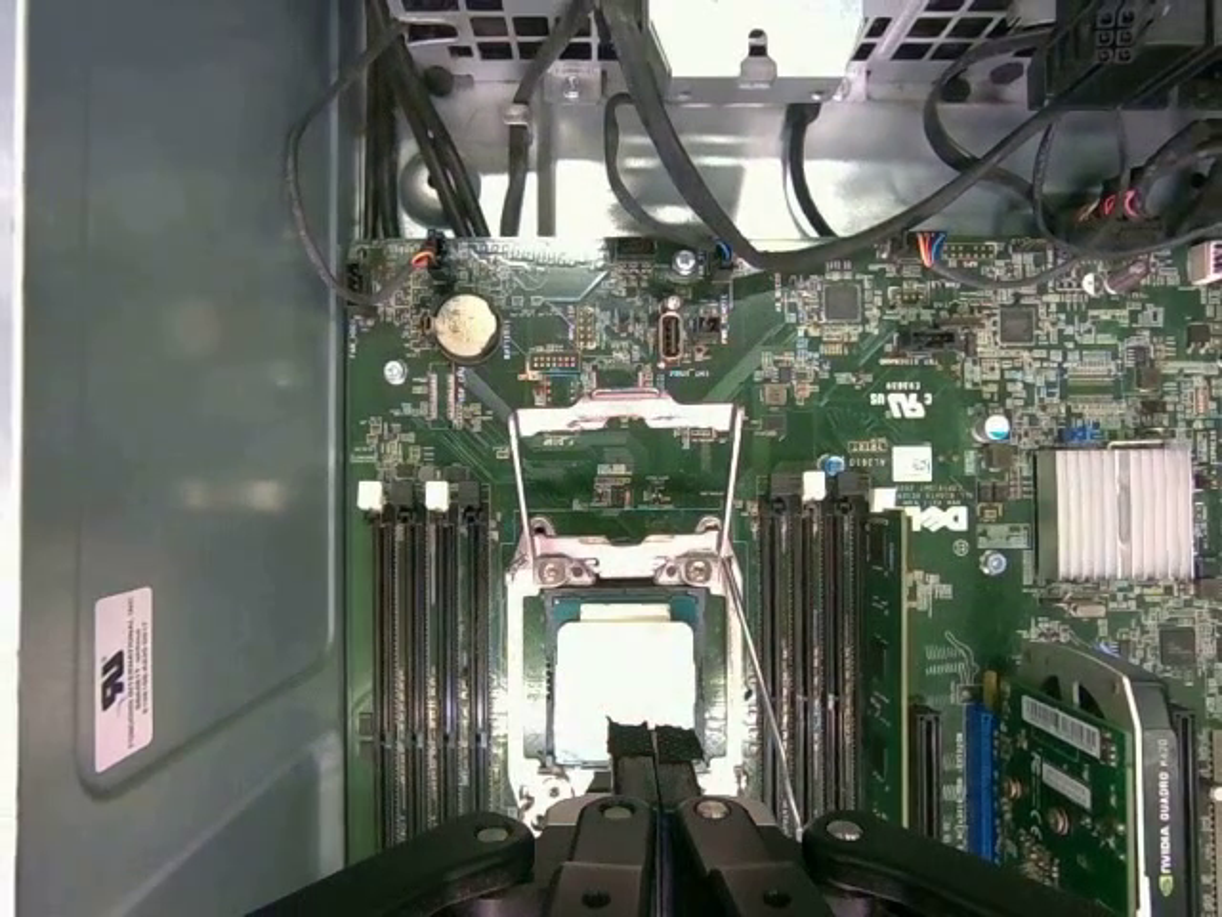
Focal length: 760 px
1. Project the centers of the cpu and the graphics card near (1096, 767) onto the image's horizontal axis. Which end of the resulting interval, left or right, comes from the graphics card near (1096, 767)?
Right.
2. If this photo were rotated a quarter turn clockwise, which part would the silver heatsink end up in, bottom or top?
Bottom.
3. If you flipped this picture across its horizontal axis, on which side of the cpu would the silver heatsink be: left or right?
Right.
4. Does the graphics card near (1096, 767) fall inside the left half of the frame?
No.
